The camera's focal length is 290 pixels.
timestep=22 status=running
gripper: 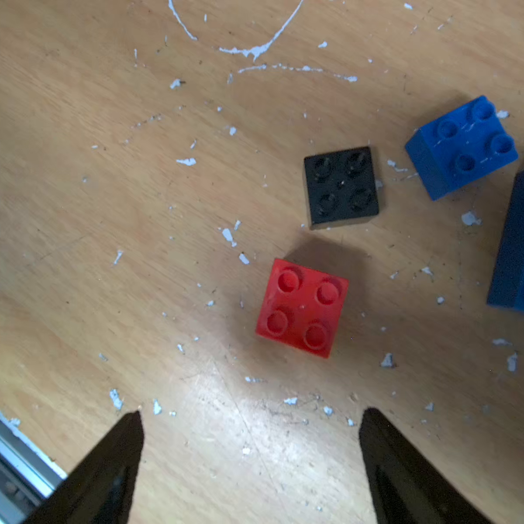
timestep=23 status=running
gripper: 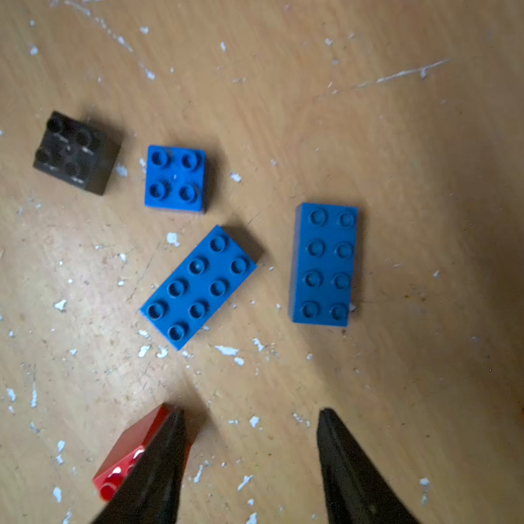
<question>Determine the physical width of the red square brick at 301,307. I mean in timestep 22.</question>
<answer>1.2 inches.</answer>
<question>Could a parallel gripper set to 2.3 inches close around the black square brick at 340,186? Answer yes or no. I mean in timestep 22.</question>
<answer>Yes.</answer>
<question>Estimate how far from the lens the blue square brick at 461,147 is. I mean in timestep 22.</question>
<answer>5.3 inches.</answer>
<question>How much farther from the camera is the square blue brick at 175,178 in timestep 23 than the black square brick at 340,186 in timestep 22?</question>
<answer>0.9 inches.</answer>
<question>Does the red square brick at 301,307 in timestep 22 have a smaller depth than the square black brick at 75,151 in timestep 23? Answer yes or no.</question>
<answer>Yes.</answer>
